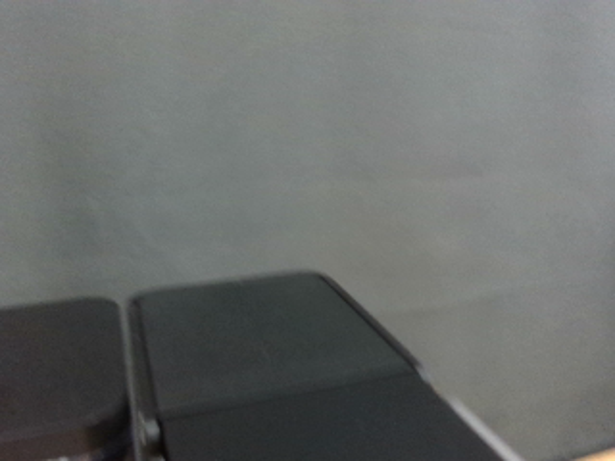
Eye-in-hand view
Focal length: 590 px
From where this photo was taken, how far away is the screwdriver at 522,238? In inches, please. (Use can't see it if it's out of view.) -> can't see it
